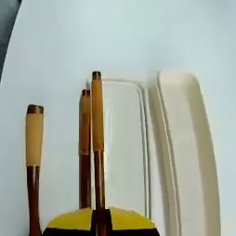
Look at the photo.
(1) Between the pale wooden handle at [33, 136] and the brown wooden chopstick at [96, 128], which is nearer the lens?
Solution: I'd say the brown wooden chopstick.
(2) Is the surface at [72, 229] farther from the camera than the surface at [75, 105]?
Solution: no
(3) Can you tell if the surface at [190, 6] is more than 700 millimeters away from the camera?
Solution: no
